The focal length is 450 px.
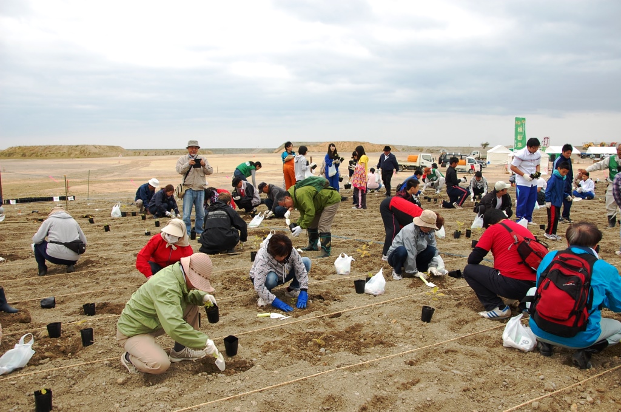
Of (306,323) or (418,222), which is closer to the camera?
(306,323)

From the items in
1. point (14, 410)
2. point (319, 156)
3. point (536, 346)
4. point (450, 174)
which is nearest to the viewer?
point (14, 410)

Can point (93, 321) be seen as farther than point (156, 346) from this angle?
Yes

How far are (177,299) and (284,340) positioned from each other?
3.82 feet

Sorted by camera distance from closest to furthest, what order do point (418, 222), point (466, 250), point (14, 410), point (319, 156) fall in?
point (14, 410) < point (418, 222) < point (466, 250) < point (319, 156)

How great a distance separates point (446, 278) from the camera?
568 cm

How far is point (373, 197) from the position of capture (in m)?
14.5

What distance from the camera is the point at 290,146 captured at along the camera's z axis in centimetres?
1149

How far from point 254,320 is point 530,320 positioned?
2501 millimetres

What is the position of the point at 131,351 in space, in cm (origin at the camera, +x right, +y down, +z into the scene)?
(-134, 108, 334)

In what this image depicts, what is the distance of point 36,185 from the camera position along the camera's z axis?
20.2 meters

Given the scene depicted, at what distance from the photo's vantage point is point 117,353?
12.6ft

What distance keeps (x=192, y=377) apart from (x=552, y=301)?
272cm

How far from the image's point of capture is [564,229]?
8.63 meters

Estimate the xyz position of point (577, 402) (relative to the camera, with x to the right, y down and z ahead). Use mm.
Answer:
(1771, 1303, 2973)

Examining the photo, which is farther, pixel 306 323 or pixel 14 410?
pixel 306 323

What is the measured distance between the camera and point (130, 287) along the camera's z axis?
5.59 meters

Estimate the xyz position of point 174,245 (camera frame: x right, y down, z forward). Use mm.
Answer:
(-1469, 425, 4836)

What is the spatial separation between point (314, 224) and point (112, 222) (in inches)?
228

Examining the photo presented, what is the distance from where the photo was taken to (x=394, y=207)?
6141 mm

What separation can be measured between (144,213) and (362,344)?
8.71 metres

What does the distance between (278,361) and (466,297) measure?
242 cm

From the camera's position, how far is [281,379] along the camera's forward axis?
3365 mm
